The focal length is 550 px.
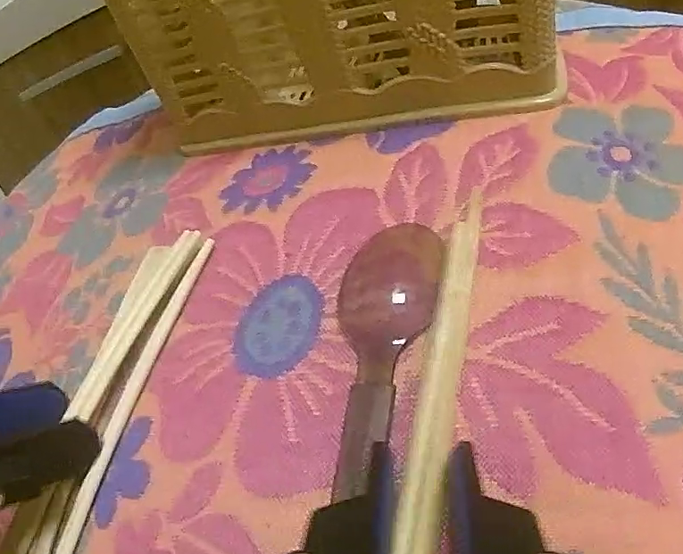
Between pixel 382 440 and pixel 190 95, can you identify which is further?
pixel 190 95

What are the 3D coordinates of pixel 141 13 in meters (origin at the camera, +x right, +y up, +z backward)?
(-0.089, 0.113, -0.206)

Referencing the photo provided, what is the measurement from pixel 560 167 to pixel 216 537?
0.536 feet

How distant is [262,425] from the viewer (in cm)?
15.1

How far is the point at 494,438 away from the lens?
5.00 inches

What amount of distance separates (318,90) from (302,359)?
11.9 centimetres

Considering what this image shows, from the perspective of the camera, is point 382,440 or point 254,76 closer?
point 382,440

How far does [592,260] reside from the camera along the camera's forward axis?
152 millimetres

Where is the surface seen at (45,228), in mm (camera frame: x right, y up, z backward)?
(-166, 30, -273)

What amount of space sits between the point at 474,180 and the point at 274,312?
8.3 cm

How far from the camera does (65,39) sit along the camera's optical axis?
42.7cm

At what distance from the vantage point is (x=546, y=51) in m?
0.19

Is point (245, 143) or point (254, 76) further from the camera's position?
point (245, 143)

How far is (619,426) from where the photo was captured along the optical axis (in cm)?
11.8

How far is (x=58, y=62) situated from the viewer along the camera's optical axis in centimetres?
44.9

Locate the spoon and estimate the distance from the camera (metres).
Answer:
[387,296], 0.166 metres

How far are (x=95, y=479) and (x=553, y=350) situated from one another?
0.470 ft

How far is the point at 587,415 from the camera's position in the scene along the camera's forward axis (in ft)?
0.40
